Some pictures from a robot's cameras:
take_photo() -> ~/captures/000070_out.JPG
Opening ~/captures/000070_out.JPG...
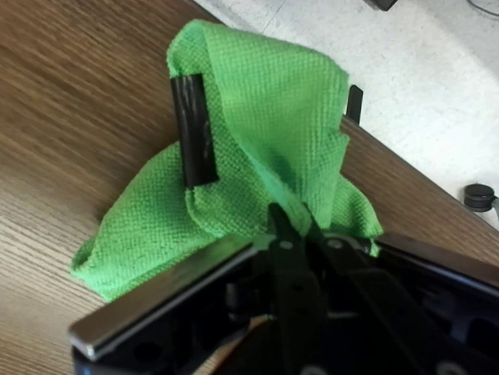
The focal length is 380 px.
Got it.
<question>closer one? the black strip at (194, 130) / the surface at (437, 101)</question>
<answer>black strip at (194, 130)</answer>
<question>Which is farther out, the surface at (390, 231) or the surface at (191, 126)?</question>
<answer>surface at (390, 231)</answer>
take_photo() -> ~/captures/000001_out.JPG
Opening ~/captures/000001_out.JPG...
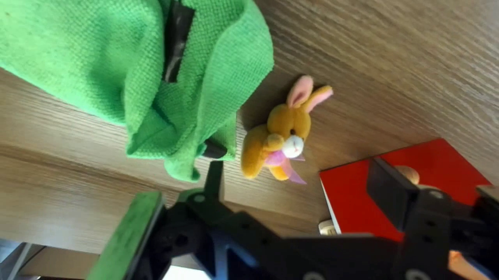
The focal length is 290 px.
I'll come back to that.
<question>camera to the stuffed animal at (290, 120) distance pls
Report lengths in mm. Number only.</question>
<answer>214</answer>
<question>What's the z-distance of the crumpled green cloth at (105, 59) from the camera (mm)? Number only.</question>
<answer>163</answer>
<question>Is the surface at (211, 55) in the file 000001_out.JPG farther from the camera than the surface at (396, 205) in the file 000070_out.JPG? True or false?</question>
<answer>false</answer>
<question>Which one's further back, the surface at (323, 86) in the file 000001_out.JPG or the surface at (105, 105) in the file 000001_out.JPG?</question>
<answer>surface at (323, 86) in the file 000001_out.JPG</answer>
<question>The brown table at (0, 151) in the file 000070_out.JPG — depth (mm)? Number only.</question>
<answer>184</answer>
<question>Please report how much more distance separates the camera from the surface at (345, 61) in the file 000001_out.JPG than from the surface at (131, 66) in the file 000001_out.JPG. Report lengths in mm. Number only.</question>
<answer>43</answer>
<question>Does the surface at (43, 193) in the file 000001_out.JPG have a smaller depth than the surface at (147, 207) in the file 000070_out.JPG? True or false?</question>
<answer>false</answer>
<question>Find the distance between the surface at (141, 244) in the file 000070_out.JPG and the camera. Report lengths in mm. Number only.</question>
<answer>184</answer>
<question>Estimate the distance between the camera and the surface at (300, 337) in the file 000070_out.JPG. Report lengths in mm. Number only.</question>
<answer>80</answer>
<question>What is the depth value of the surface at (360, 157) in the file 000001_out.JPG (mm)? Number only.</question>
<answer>275</answer>
